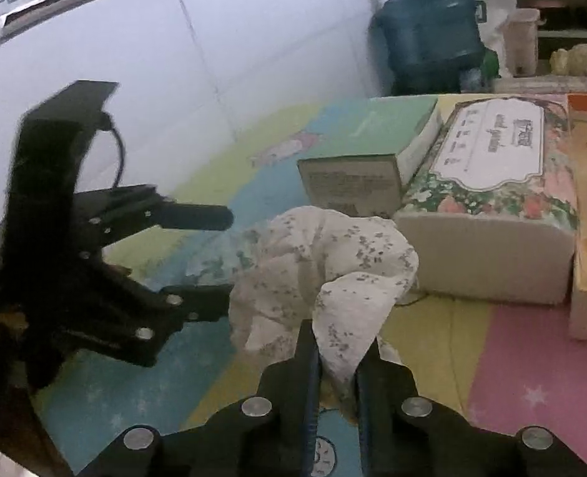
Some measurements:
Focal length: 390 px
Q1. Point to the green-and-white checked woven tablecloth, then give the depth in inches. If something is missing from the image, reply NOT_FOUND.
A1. NOT_FOUND

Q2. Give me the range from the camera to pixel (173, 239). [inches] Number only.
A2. 13.9

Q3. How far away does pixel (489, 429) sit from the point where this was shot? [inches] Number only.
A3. 5.0

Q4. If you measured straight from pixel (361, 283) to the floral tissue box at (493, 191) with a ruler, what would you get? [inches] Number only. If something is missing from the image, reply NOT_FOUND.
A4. 3.1

